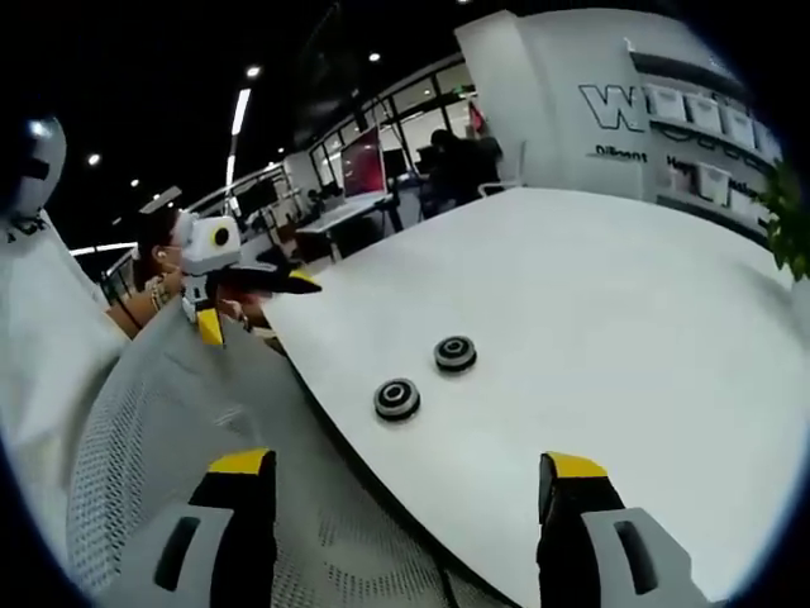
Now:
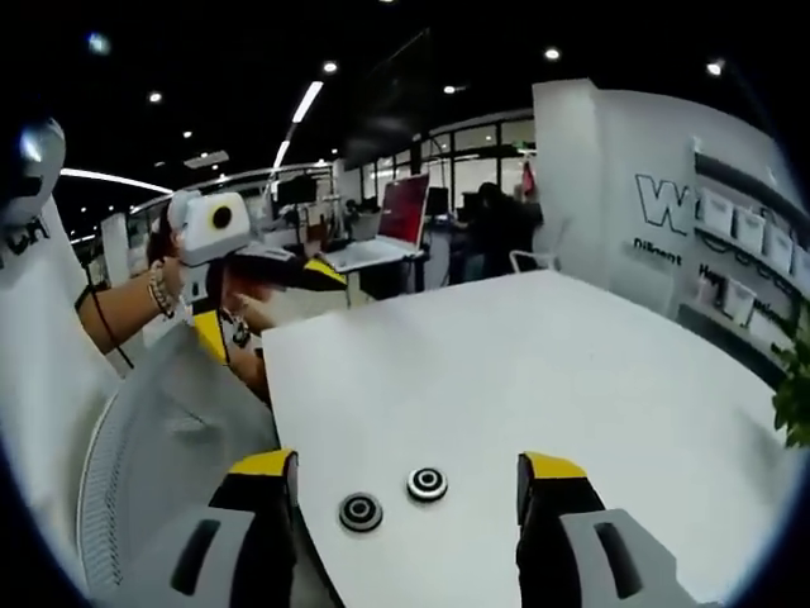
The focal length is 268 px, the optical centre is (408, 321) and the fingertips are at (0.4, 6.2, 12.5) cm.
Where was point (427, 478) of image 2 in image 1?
[452, 346]
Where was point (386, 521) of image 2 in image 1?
[422, 403]
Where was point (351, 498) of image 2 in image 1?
[384, 386]
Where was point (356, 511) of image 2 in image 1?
[390, 395]
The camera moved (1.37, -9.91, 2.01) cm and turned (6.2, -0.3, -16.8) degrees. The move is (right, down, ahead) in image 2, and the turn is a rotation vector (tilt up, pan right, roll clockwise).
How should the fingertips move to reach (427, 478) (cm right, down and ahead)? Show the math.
Match in image 1: (452, 346)
Lens distortion: too large to triangulate
Estimated depth ≈ 24.9 cm
Right of the camera ≈ 2.0 cm
Down from the camera ≈ 16.5 cm
Offset = (right, down, depth) - fingertips = (2.0, 16.5, 24.9) - (0.4, 6.2, 12.5) = (1.6, 10.3, 12.4) cm
If I closed now, would that point be between the fingertips? no
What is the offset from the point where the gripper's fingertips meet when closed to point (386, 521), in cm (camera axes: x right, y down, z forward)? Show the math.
Match in image 1: (422, 403)
Lens distortion: too large to triangulate
Estimated depth ≈ 21.7 cm
Right of the camera ≈ -2.3 cm
Down from the camera ≈ 20.3 cm
Offset = (right, down, depth) - fingertips = (-2.3, 20.3, 21.7) - (0.4, 6.2, 12.5) = (-2.7, 14.1, 9.2) cm
If I closed now, would that point be between the fingertips? no
